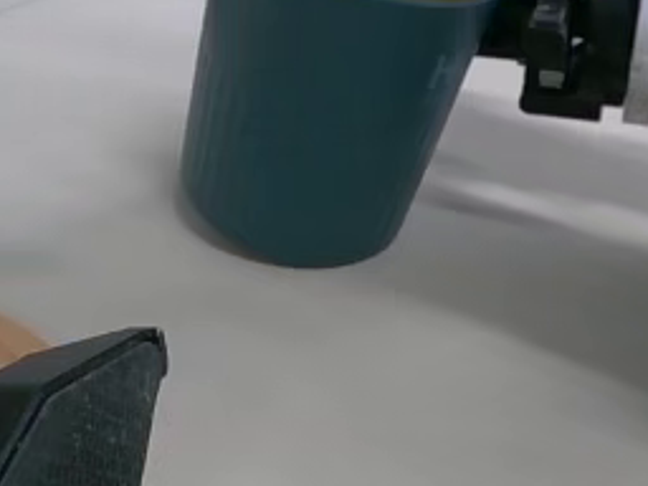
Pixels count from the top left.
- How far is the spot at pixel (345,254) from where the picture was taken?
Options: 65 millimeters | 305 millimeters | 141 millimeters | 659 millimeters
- 305 millimeters
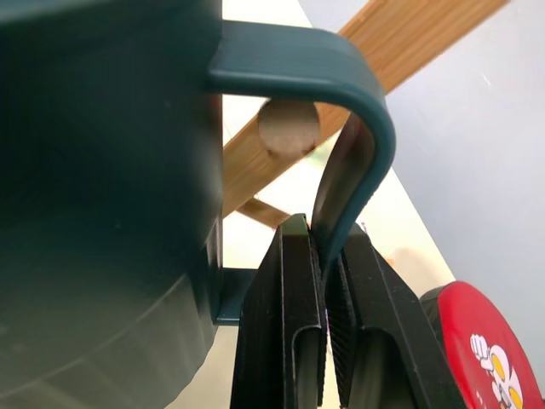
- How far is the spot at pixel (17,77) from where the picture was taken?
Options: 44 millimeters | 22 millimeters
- 44 millimeters
